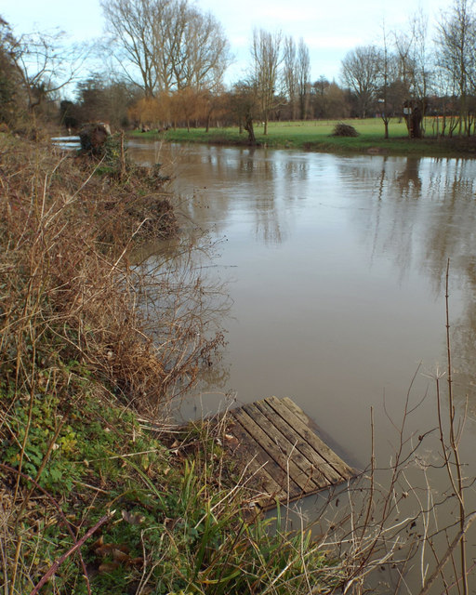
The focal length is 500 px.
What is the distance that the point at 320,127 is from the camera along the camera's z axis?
45.7 metres

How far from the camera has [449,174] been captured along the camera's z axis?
62.6 feet

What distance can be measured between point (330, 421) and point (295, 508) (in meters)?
1.22

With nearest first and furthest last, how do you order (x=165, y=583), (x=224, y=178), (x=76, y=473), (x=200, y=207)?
(x=165, y=583) < (x=76, y=473) < (x=200, y=207) < (x=224, y=178)

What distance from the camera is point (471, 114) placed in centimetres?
2756

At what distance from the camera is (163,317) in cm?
545

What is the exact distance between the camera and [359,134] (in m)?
35.5

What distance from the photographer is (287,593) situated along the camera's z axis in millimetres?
2340

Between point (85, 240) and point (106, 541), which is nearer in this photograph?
point (106, 541)

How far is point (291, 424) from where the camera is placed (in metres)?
4.17

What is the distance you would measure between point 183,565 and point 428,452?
229cm

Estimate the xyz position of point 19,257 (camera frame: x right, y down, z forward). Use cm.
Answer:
(-169, -30, 382)

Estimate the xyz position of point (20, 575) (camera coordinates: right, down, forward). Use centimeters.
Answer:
(-93, 119, 214)

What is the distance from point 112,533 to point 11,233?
2631 millimetres

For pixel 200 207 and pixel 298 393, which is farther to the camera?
pixel 200 207

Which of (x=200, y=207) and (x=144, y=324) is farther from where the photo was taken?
(x=200, y=207)

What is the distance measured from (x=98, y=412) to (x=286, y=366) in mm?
2187

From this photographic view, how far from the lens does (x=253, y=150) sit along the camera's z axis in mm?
33531

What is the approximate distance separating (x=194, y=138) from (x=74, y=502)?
1628 inches

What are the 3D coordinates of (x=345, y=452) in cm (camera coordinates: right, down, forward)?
(87, 125, 400)

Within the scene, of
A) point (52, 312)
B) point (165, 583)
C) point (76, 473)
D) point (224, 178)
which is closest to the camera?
point (165, 583)

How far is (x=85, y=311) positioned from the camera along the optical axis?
4.23 m

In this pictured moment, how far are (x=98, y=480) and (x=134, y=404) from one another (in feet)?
3.83
